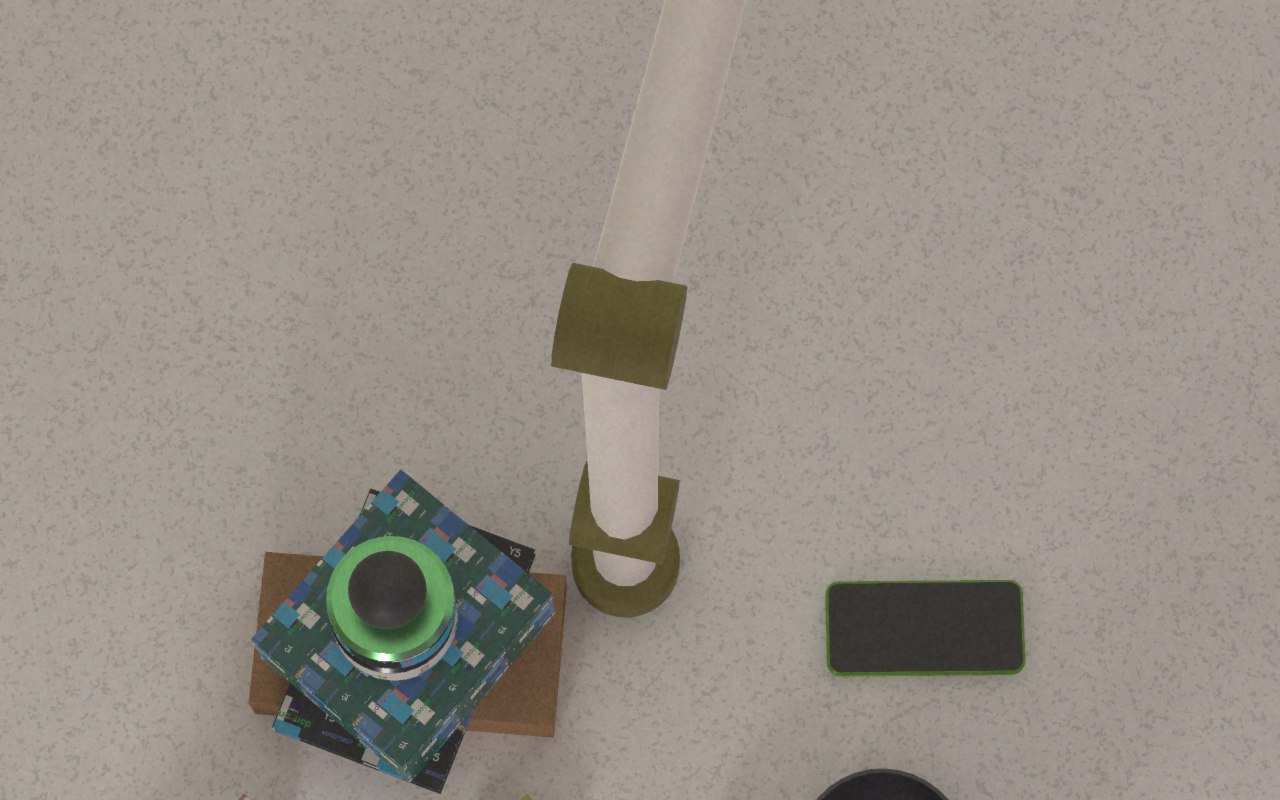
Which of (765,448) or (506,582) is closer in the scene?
(506,582)

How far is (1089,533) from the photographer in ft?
8.327

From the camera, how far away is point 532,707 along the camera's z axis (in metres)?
2.457

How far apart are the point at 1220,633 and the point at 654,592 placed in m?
0.411

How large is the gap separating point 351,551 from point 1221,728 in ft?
2.126

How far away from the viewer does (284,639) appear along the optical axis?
7.805ft

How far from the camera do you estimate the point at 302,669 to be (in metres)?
2.374

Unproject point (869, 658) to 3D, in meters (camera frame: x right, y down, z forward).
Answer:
(0.165, 0.186, 2.505)

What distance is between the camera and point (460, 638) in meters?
2.379

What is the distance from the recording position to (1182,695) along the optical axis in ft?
8.224

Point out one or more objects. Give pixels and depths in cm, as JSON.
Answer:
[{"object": "box", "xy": [459, 678], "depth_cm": 237.2}, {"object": "ball", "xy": [387, 589], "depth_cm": 226.4}]

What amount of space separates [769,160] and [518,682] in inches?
17.61

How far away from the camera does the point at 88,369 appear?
2.571m

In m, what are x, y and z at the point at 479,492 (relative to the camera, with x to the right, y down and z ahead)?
(-0.117, 0.068, 2.546)

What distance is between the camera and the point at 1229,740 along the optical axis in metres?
2.498
